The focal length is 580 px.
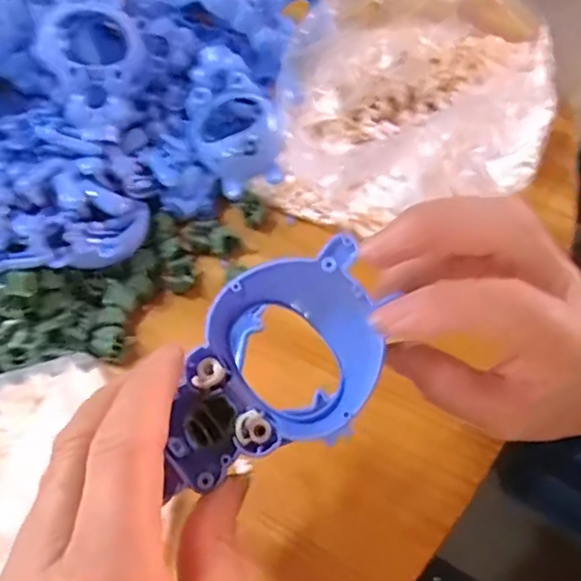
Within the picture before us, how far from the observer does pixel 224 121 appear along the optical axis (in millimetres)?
414

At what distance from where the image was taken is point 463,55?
454mm

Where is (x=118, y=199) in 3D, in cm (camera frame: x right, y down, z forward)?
(-10.6, -5.6, 36.1)

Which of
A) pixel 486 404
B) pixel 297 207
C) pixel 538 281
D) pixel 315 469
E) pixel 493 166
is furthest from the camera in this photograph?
pixel 297 207

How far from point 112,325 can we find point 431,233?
0.705 feet

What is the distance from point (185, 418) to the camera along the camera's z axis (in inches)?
7.71

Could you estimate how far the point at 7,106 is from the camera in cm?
42.5

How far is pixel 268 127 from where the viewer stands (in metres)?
0.38

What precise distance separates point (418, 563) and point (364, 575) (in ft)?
0.08

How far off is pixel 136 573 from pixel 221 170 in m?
0.29

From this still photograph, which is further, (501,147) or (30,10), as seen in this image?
(30,10)

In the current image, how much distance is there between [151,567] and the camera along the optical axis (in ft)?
0.45

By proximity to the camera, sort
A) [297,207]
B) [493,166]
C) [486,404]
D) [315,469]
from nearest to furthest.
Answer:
[486,404] → [315,469] → [493,166] → [297,207]

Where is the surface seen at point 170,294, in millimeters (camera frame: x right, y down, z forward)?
(-74, 2, 358)

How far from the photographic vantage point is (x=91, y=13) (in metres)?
0.38

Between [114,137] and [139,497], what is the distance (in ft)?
0.94

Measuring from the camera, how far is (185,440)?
196 mm

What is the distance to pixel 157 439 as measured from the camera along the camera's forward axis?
155mm

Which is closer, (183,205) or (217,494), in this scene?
(217,494)

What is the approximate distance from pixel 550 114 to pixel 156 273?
0.29 metres

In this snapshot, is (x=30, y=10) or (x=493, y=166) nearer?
(x=493, y=166)

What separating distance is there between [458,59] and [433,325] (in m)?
0.36

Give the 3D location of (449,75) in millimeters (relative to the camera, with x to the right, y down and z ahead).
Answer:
(125, -169, 450)
